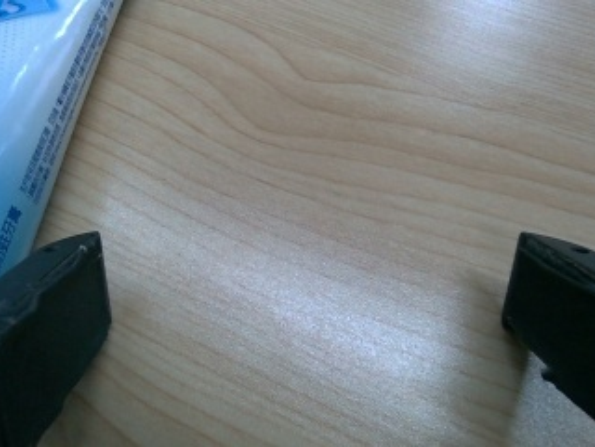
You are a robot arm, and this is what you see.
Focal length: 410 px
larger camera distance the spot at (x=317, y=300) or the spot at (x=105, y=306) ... spot at (x=317, y=300)
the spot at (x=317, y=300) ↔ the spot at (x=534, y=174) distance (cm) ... 7
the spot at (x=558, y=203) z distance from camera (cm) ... 12
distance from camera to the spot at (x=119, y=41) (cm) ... 14
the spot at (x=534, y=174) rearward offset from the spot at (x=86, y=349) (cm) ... 5
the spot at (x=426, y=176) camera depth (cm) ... 12
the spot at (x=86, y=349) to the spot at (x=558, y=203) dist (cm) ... 12
